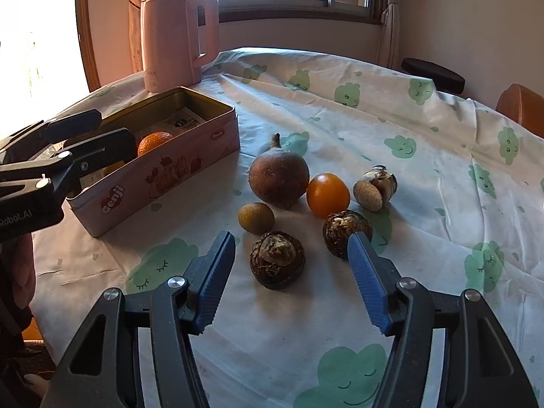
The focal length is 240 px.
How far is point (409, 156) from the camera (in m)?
0.266
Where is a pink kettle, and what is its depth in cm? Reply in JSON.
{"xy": [178, 37], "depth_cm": 37.0}
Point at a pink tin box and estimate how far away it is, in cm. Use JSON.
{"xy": [165, 175], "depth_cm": 20.0}
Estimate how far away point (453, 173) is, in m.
0.242
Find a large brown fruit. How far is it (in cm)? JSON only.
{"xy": [279, 175], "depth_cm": 17.5}
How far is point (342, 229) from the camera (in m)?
0.153
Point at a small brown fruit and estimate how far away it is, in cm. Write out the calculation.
Position in the image: (256, 217)
Edge pixels: (241, 226), (272, 210)
Span in the image = √((272 - 241)² + (226 - 210)²) = 35 px
Physical span ≈ 2.6 cm
Distance from the camera = focal length · physical span / span in the image = 240 · 2.6 / 35 = 17.8 cm
